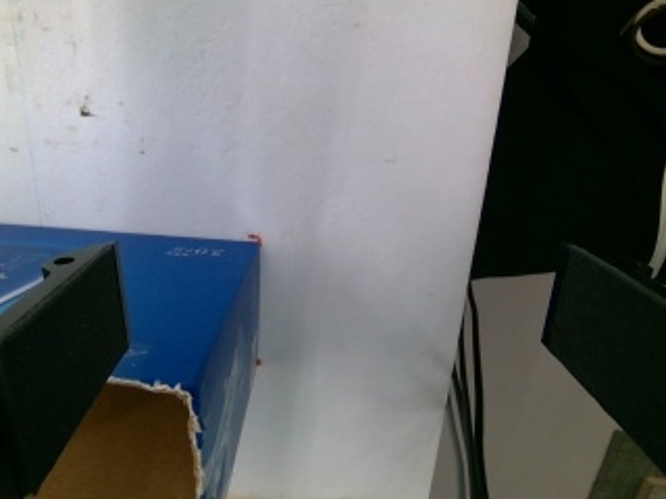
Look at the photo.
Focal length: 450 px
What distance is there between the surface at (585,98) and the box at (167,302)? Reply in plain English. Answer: ~35.5 centimetres
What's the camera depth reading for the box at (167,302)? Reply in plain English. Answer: Its depth is about 20.8 centimetres.
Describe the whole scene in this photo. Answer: A blue box with a ragged, torn opening sits at the lower left against a white, slightly marked surface. Dark gripper fingers reach in from the left and right edges. On the right, beyond the white surface, there is a dark area with some black cables hanging below it.
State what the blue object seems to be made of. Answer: It seems to be made of cardboard, with a brown inside and a rough torn edge.
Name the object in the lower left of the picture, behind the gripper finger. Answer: A blue box with a torn opening
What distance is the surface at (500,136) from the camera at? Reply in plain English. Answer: Estimated at 39.6 centimetres.
